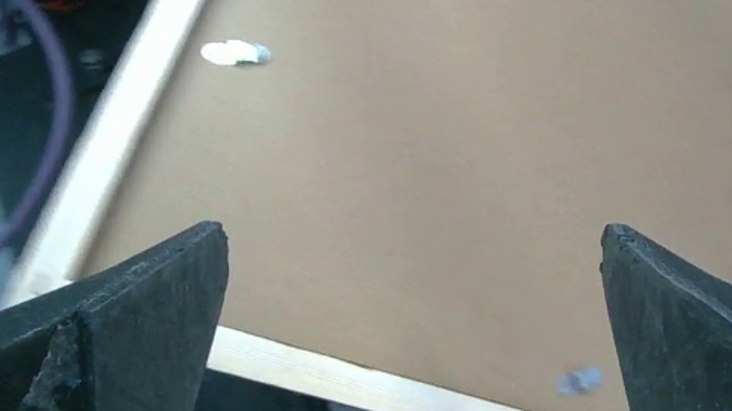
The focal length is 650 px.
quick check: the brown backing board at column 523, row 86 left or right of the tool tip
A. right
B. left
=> A. right
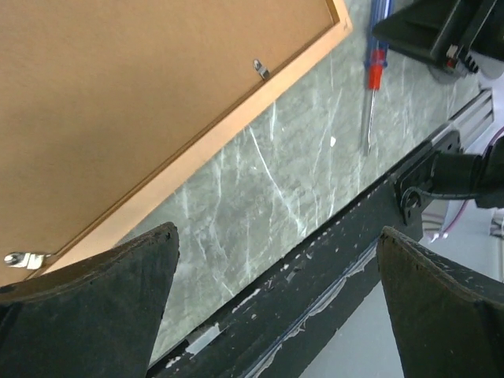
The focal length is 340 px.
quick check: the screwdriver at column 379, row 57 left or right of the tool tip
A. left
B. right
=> B. right
